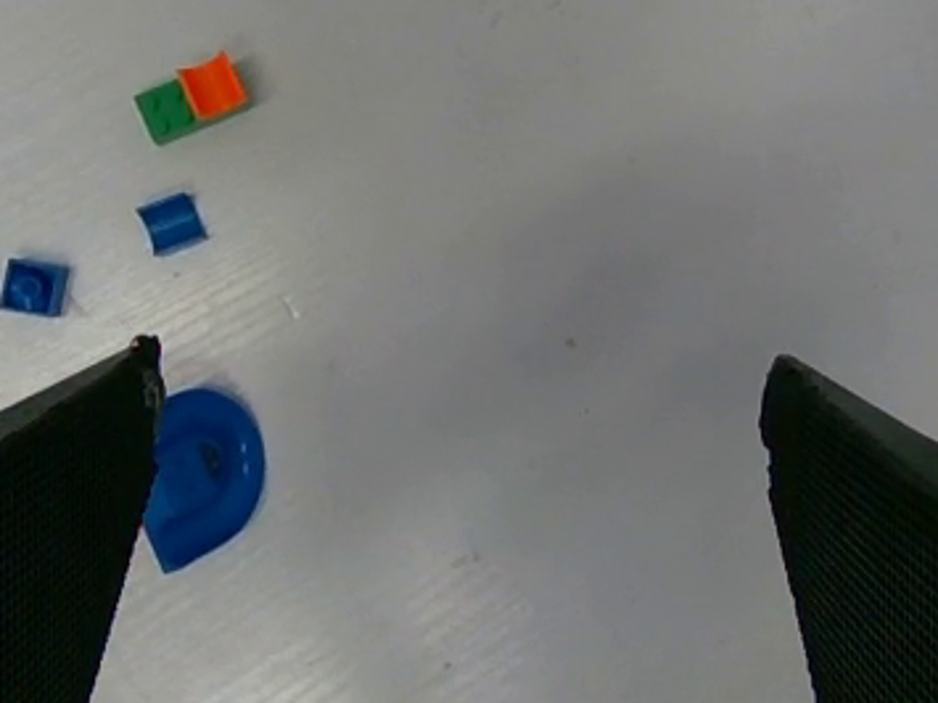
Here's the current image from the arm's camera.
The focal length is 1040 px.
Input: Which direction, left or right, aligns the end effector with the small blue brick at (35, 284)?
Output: To line up with the small blue brick at (35, 284), the gripper must shift left.
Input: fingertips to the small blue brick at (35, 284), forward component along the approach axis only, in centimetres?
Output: The approach-axis offset between the TCP and the small blue brick at (35, 284) is 10.8 cm.
